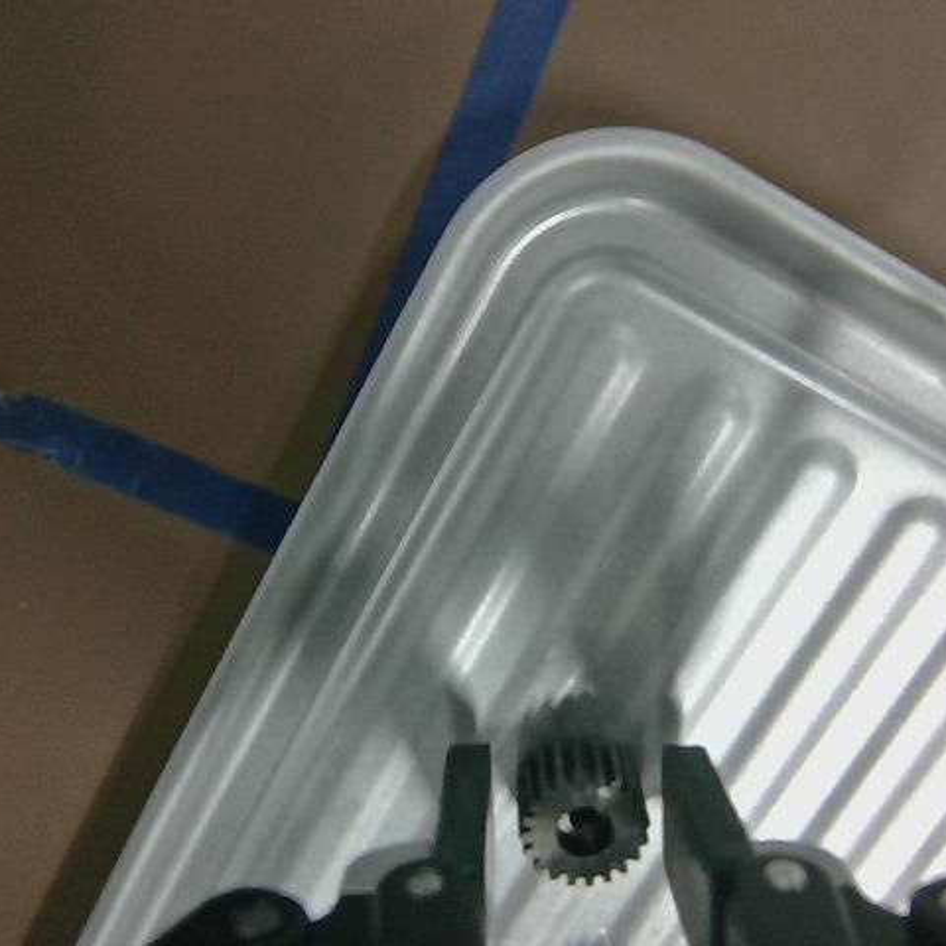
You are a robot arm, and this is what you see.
Q: Is the gear small enough across to fit a 0.01 m opening? True or false?
A: False.
Q: How far away from the viewer does the ridged metal tray sit?
A: It's 0.146 m away.
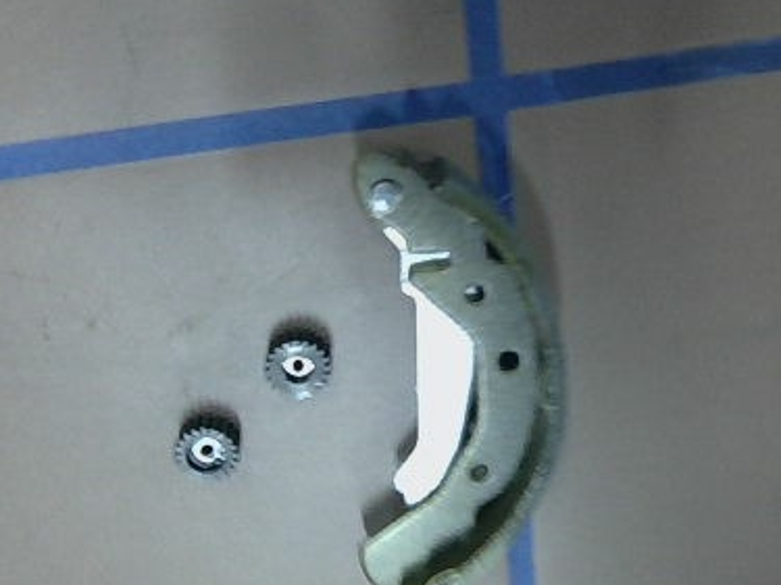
Q: How far away from the viewer does the gear at pixel (x=298, y=365) sit?
A: It's 0.323 m away.
